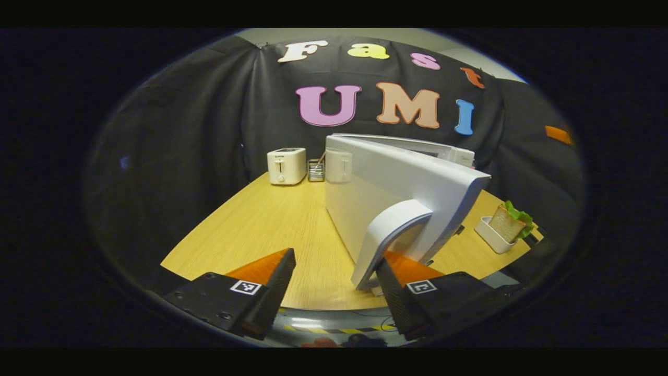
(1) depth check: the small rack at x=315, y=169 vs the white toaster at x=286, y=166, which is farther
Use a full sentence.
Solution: Between the small rack at x=315, y=169 and the white toaster at x=286, y=166, the more distant from the lens is the small rack.
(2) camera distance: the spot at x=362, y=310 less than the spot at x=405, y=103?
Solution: yep
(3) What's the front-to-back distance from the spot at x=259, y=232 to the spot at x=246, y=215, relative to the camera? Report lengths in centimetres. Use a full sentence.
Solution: Relative to the spot at x=259, y=232, the spot at x=246, y=215 is further back by 6.4 centimetres.
